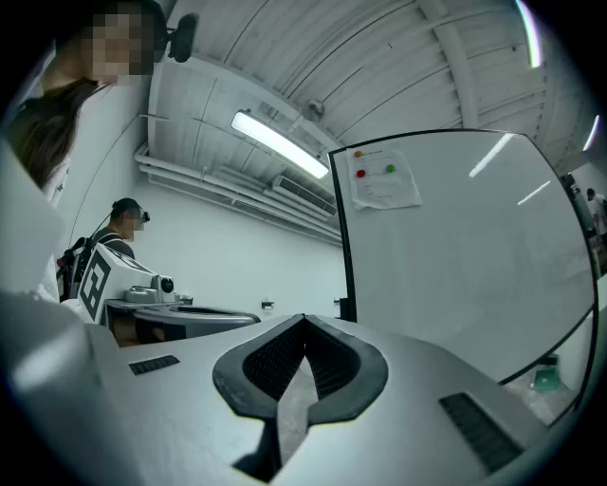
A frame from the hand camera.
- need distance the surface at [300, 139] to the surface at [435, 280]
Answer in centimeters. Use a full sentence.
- The vector from the surface at [300, 139] to the surface at [435, 280] has a length of 189.8 cm.
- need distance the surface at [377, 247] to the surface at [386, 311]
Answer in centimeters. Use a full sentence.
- The vector from the surface at [377, 247] to the surface at [386, 311] has a length of 16.6 cm.
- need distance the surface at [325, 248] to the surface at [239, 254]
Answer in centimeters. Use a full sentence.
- The vector from the surface at [325, 248] to the surface at [239, 254] has a length of 198.3 cm.
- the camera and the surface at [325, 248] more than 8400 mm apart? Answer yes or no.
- No
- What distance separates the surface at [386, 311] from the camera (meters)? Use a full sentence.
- In camera coordinates, the surface at [386, 311] has a depth of 0.300 m.
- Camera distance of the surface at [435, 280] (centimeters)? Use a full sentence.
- The distance between the lens and the surface at [435, 280] is 26.9 cm.
